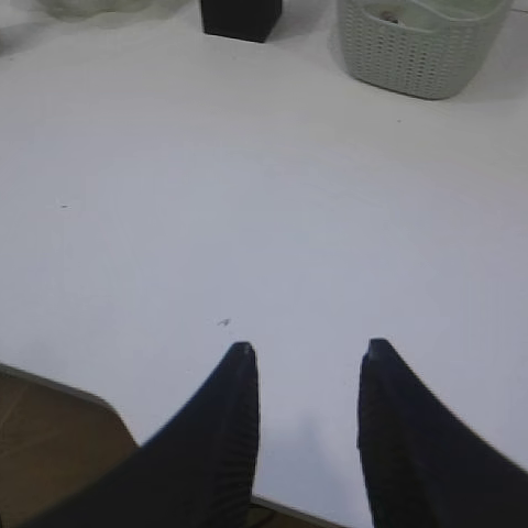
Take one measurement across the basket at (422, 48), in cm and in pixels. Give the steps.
Real span ≈ 13.5 cm
Opposite edges: (342, 49), (488, 49)
Apparent span = 488 − 342 = 146 px
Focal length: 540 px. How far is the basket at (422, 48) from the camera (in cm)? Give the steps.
Depth = focal length × real span / apparent span = 540 × 13.5 / 146 = 49.9 cm
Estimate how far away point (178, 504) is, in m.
0.063
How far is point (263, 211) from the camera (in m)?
0.437
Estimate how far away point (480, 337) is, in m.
0.367
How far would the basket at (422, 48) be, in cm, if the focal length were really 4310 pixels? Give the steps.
Depth = focal length × real span / apparent span = 4310 × 13.5 / 146 = 398.5 cm
